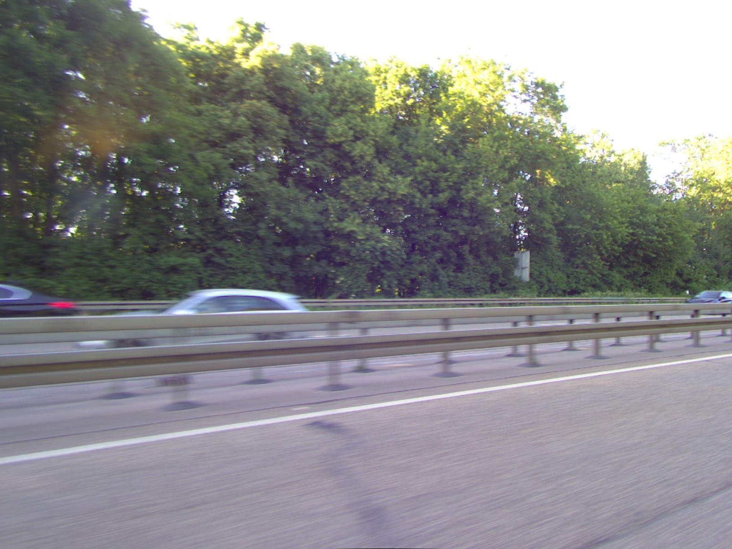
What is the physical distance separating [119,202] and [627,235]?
34.4m

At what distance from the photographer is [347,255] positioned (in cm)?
2436

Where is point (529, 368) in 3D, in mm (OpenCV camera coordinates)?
(2654, 1476, 7177)

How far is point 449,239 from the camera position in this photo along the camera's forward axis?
29015 mm

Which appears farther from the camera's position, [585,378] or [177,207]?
[177,207]

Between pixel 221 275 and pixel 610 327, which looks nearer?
pixel 610 327

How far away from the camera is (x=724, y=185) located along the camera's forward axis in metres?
46.3

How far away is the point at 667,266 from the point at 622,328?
35.9 m

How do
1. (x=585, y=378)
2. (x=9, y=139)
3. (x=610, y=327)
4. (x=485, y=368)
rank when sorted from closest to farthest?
1. (x=585, y=378)
2. (x=485, y=368)
3. (x=610, y=327)
4. (x=9, y=139)

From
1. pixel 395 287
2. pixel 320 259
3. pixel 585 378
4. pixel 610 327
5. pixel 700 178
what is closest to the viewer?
pixel 585 378

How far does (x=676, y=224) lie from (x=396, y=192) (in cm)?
2759

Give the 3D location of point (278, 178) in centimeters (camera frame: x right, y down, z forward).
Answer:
(-514, -543, 2693)

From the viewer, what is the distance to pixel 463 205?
89.3 feet

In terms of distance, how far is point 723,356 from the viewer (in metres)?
8.47

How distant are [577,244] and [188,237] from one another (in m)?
27.1

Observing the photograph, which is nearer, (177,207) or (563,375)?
(563,375)

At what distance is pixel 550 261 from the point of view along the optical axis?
32.8 metres

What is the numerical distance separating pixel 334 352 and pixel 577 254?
32560mm

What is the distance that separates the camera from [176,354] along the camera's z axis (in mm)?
5171

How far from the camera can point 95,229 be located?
64.3 ft

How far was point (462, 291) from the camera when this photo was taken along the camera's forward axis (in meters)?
28.3

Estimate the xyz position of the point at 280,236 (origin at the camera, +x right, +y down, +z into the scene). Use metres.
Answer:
(-4.48, -1.92, 24.02)

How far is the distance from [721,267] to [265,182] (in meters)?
45.1
